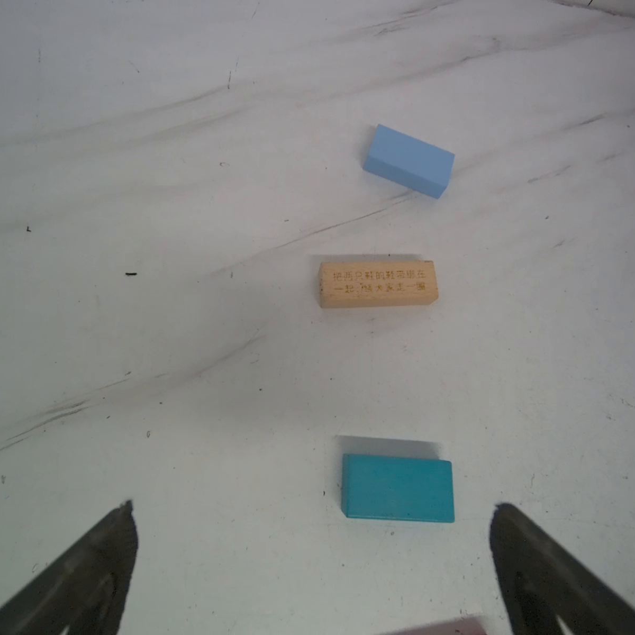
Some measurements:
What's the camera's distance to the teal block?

8 inches.

